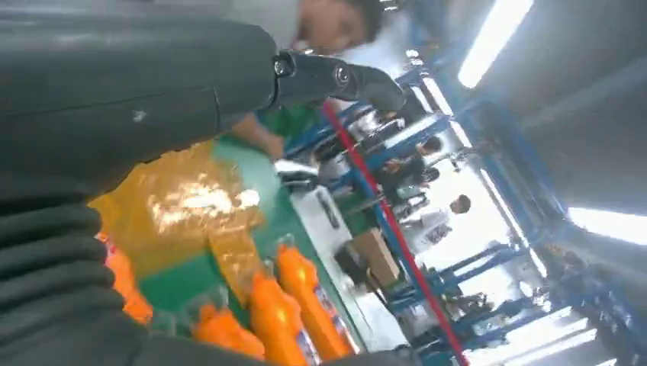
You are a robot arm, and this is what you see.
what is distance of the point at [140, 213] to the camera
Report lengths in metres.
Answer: Around 0.384 m.
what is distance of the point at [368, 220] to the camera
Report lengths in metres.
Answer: Around 2.308 m.
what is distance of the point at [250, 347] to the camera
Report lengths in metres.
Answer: Around 0.351 m.
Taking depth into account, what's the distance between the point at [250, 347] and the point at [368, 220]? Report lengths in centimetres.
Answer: Around 199.4 cm.
